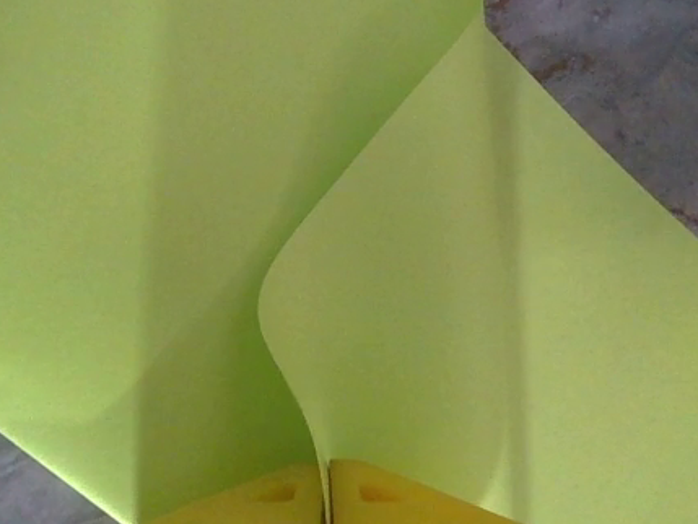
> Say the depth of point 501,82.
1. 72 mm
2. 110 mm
2
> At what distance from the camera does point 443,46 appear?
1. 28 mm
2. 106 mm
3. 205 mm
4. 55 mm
2
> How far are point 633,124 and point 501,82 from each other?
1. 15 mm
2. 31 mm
2
